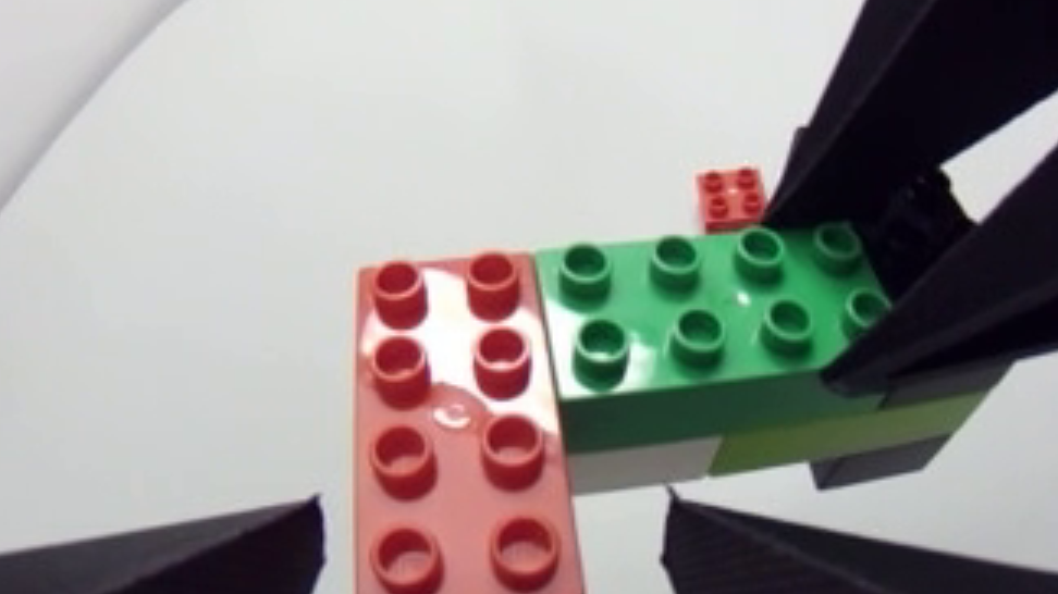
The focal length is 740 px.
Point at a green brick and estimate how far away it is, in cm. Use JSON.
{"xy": [700, 324], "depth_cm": 11.6}
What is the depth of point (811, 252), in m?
0.126
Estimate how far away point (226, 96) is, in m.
0.540
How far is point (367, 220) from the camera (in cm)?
41.0
